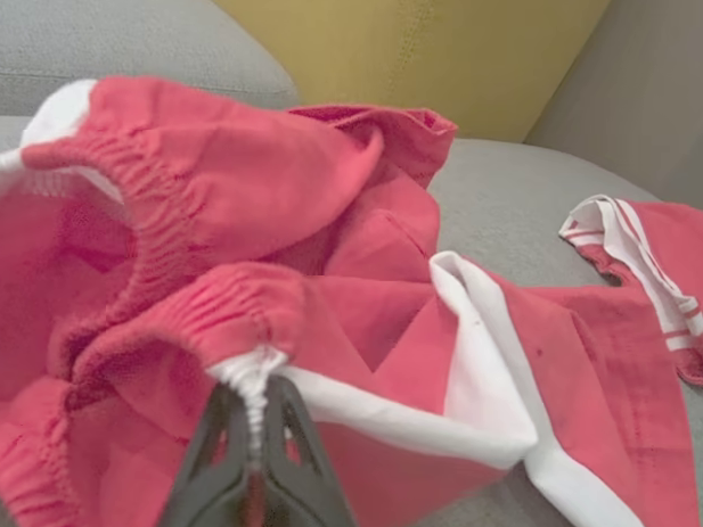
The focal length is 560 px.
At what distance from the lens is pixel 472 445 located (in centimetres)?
12.4

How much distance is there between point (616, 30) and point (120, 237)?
2.589 ft

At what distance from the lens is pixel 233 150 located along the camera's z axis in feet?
0.484

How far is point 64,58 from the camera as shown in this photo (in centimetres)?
47.4

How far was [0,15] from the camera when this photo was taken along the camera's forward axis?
461 mm

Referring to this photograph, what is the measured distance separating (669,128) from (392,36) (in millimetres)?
357

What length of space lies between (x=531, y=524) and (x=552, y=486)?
0.020 m

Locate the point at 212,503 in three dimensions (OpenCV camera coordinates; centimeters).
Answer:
(-1.8, 3.1, 6.7)

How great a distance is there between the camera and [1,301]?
13.1 centimetres

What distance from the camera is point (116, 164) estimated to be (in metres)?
0.116

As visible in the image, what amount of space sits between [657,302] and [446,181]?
15.5 centimetres

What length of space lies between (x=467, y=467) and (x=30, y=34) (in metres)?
0.515

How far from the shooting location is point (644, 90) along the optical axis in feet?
2.498

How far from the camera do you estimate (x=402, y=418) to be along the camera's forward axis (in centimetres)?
11.3

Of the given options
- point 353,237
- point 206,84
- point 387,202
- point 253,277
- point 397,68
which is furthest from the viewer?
point 397,68

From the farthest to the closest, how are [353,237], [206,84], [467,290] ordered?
[206,84] → [353,237] → [467,290]

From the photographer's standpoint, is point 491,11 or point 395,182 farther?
point 491,11

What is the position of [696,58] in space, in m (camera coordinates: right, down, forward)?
(0.381, -0.226, 0.721)

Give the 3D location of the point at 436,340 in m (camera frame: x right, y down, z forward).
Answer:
(0.024, 0.022, 0.164)

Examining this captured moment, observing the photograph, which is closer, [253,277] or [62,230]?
[253,277]

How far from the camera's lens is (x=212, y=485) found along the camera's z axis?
70mm

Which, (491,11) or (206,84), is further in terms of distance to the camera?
(491,11)

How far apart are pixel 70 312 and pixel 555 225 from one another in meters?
0.359
